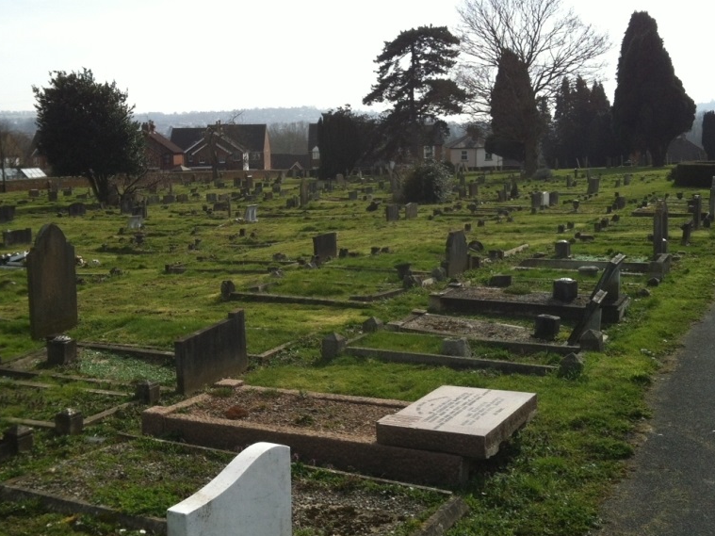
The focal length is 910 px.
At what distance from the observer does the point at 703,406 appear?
29.5ft

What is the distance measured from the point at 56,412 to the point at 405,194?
3135 cm

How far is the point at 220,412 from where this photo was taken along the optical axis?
8.43 m

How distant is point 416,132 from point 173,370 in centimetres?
5480

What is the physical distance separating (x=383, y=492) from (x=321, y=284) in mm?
10057

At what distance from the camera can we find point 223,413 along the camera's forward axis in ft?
27.5

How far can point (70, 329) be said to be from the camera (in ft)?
43.6

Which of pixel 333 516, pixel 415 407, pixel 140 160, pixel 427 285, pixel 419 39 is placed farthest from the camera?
pixel 419 39

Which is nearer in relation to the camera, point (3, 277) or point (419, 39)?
point (3, 277)

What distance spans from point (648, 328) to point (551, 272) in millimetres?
4747

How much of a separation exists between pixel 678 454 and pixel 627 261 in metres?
10.8

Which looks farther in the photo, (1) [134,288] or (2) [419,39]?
(2) [419,39]

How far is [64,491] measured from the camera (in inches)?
267

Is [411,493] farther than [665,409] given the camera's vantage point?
No

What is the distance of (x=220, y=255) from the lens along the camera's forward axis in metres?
22.7

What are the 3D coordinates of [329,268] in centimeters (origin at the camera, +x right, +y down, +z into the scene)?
(-59, 0, 1895)

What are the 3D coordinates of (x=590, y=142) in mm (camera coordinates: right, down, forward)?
(18487, -9958, 73683)

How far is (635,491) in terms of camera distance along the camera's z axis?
6861 millimetres

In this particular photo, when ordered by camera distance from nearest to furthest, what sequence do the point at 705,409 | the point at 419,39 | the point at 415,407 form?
the point at 415,407, the point at 705,409, the point at 419,39

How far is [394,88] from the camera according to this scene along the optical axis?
6413cm

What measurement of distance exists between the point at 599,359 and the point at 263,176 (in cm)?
6230

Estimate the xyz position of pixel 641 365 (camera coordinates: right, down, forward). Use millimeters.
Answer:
(3191, 1101, 10381)

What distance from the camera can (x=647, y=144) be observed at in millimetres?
64626
